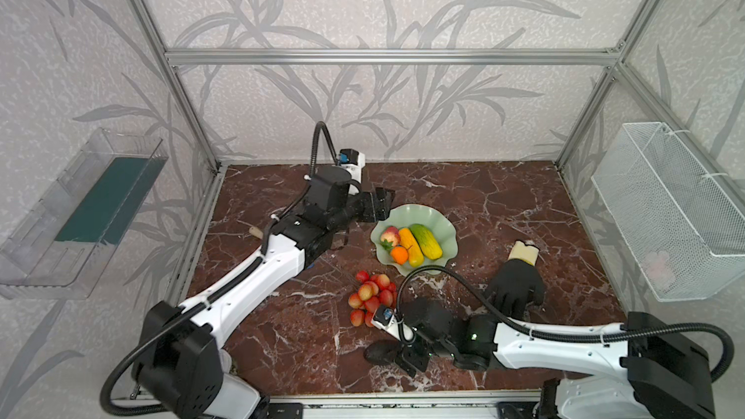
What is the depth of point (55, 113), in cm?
65.8
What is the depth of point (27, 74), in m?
0.604
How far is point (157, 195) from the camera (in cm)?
96.9
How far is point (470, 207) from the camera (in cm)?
112.3
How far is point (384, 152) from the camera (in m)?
1.250
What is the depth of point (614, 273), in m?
1.027
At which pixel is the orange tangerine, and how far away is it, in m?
(399, 254), 0.975 m
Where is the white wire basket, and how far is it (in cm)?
(704, 250), 61.0 cm
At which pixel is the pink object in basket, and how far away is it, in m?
(659, 269), 0.748 m
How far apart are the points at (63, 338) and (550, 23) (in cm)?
126.6
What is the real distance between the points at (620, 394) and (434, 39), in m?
0.840
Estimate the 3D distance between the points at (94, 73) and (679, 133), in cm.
123.1
